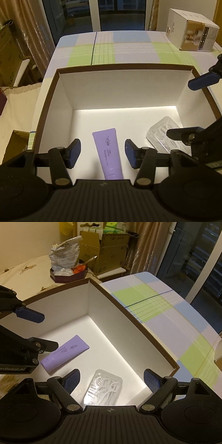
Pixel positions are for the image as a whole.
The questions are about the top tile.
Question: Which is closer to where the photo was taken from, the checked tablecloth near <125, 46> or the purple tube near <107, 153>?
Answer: purple tube

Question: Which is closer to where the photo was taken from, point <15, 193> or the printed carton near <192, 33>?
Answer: point <15, 193>

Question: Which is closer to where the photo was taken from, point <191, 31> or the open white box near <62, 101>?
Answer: open white box near <62, 101>

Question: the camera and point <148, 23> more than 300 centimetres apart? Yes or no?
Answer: No

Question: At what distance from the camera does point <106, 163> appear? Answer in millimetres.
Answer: 203

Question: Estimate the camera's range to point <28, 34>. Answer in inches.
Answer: 36.2

